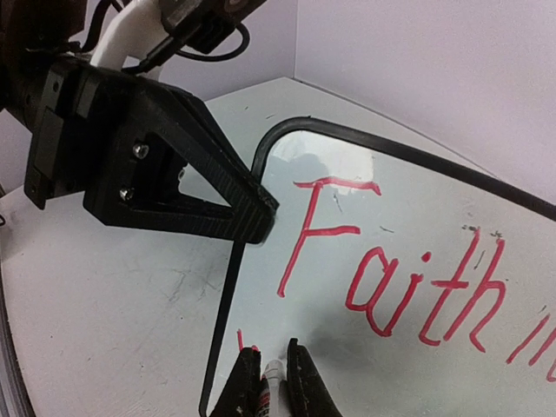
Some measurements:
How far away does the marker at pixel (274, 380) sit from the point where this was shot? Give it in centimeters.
Roughly 8.3 cm from the viewpoint.
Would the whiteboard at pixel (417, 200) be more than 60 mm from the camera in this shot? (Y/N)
Y
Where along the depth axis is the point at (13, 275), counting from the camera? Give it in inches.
It's roughly 10.9 in from the lens.
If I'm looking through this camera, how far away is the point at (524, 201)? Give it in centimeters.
The depth is 8.3 cm.
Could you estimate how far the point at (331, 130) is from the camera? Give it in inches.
4.3 in from the camera.
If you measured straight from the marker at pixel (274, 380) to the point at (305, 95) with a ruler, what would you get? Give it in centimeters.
My estimate is 62.4 cm.
